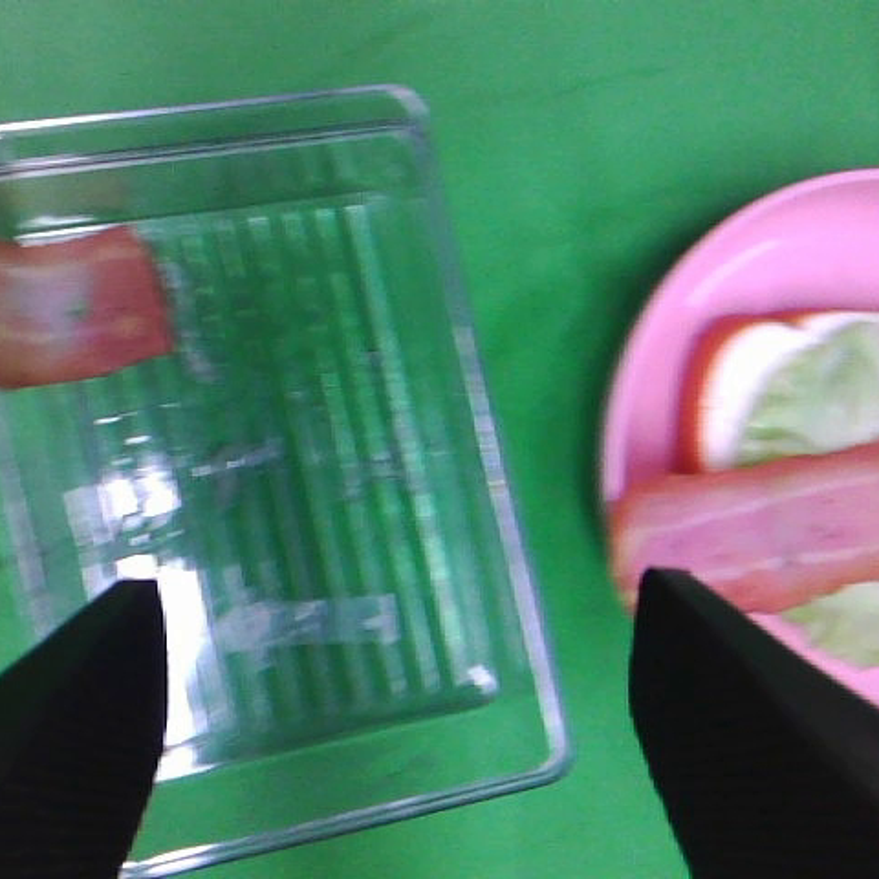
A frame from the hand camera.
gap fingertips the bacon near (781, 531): 20.2 cm.
